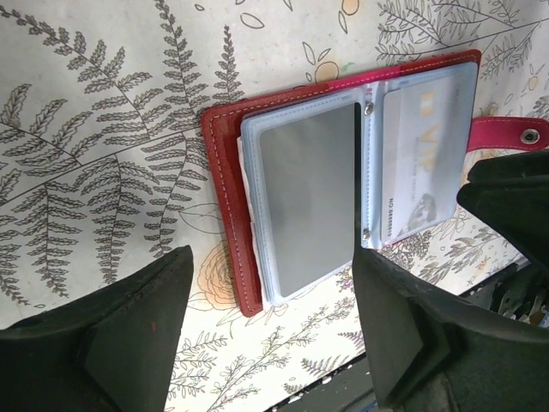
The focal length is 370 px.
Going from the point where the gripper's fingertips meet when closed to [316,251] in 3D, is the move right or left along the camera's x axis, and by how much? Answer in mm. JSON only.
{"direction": "right", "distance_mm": 21}

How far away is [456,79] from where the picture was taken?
188mm

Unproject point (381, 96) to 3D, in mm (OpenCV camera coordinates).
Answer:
(50, -51, 171)

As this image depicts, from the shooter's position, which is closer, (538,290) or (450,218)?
(450,218)

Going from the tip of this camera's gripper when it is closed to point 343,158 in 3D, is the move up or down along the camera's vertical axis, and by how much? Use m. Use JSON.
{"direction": "up", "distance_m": 0.042}

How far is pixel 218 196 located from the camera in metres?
0.155

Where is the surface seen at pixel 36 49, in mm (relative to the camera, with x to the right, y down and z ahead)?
(-70, -46, 108)

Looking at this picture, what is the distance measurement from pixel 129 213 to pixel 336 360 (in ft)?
0.595

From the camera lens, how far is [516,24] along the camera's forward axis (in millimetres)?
211

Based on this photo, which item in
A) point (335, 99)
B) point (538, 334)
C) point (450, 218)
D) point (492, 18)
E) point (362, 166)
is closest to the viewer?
point (538, 334)

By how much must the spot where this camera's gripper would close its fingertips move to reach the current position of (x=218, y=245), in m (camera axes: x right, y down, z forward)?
(-0.025, -0.002, 0.018)

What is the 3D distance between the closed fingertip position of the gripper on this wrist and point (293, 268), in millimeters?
32

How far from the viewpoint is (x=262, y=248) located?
6.49 inches

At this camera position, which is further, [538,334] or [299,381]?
[299,381]

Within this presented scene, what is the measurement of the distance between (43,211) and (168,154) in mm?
46

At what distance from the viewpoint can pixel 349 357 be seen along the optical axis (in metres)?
0.259

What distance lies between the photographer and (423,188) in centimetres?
20.9

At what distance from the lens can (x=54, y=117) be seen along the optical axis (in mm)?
117

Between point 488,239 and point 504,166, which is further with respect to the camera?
point 488,239

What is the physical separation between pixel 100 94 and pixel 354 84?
0.104m

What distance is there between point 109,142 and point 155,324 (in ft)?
0.212

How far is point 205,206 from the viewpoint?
156 mm

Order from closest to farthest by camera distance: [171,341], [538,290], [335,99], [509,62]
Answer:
1. [171,341]
2. [335,99]
3. [509,62]
4. [538,290]

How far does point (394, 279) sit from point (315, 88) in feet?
0.291

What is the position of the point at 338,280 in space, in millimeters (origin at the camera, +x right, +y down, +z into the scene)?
(38, 44, 219)

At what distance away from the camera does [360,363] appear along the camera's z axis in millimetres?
269
